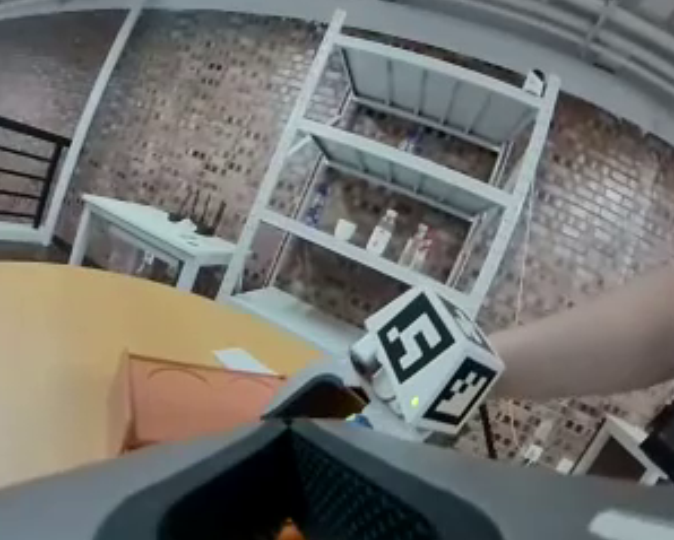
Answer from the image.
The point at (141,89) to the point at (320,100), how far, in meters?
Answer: 1.57m.
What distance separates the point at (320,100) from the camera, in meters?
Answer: 2.02m.
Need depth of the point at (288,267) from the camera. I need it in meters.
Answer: 2.03m.
